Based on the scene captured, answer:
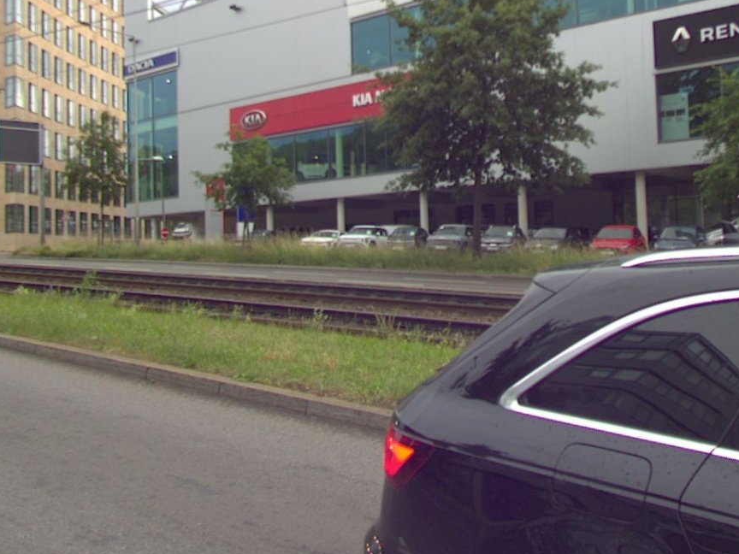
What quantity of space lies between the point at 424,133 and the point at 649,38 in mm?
13689

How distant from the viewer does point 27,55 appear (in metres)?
72.9

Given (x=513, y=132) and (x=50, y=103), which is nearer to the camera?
(x=513, y=132)

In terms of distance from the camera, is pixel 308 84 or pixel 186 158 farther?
pixel 186 158

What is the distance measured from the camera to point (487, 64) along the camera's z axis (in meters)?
27.1

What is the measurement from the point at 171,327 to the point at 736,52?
29840mm

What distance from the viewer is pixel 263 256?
36.6m

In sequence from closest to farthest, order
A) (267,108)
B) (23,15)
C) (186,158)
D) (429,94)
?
(429,94)
(267,108)
(186,158)
(23,15)

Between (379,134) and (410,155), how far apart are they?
7.48 ft

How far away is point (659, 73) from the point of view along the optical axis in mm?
35162

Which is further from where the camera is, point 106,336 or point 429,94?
point 429,94

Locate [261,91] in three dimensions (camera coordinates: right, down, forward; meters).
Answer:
(-6.67, -11.13, 52.24)

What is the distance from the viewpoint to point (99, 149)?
151 ft

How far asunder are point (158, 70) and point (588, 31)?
3259 centimetres

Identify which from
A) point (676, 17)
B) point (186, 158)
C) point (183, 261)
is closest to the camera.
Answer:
point (676, 17)

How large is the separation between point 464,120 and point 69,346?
19.0m

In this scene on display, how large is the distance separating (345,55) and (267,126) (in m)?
7.08

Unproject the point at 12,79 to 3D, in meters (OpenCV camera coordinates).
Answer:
(-29.48, -15.99, 70.83)

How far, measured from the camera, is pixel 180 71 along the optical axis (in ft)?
188

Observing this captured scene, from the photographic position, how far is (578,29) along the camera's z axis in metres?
37.6

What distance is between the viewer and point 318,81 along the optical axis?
48632mm

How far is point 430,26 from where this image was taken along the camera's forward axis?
100 ft

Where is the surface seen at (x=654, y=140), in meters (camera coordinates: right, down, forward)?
(12.19, -5.63, 35.57)
